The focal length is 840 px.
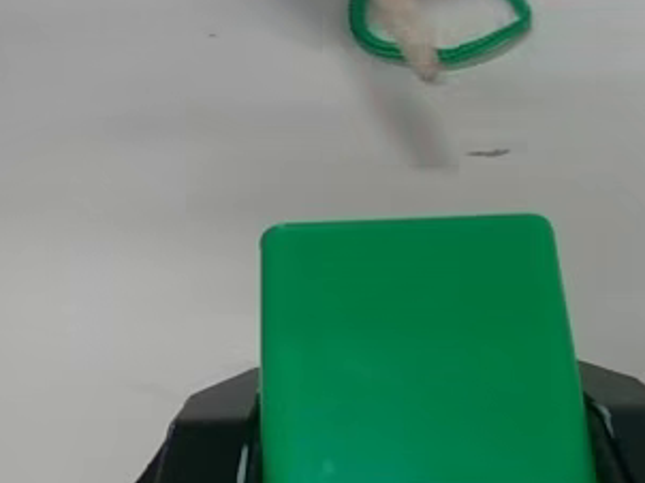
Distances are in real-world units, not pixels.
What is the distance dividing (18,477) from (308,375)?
4.6 centimetres

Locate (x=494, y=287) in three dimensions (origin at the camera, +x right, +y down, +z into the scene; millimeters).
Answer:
(15, 4, 75)

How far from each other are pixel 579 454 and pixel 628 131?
74 millimetres

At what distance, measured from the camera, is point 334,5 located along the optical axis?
154mm

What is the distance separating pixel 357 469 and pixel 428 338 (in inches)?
0.52

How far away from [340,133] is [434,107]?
16mm

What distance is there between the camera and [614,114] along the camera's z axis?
0.131m

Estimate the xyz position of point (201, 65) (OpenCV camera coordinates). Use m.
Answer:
(-0.020, -0.029, 0.146)

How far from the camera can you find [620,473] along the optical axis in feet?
0.222

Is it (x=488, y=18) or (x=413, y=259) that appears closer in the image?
(x=413, y=259)

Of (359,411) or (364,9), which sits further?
(364,9)

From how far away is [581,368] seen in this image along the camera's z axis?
0.083 m

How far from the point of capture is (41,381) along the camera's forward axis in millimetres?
105

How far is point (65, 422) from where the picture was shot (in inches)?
3.96

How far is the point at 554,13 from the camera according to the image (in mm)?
148

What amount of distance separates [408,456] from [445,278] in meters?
0.017

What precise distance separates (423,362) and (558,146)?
0.216 feet

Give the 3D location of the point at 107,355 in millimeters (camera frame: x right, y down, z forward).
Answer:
(-27, 15, 106)

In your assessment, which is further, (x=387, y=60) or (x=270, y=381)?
(x=387, y=60)

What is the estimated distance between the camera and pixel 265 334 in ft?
0.244

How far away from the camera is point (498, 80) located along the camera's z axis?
13.8 cm
